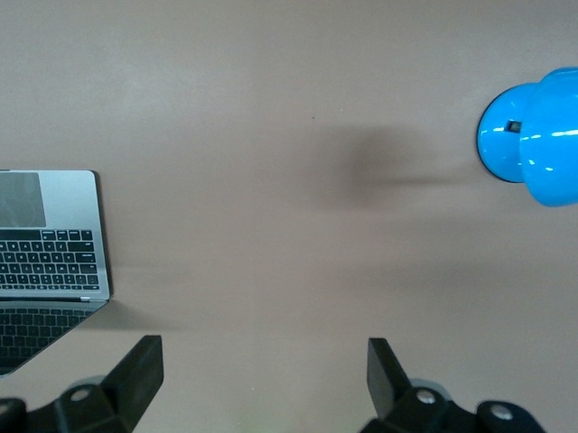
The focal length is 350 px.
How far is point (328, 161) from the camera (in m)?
0.521
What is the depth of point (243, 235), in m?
0.547
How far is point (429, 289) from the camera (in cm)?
56.4
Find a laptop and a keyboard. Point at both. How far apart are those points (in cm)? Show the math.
Laptop: pixel (55, 275), depth: about 55.5 cm
Keyboard: pixel (39, 259), depth: about 54.9 cm
Difference in the image plane: about 3.4 cm
Depth difference = 55.5 - 54.9 = 0.6 cm
Distance = sqrt(difference in the image plane^2 + depth difference^2) = sqrt(3.4^2 + 0.6^2) = 3.5 cm
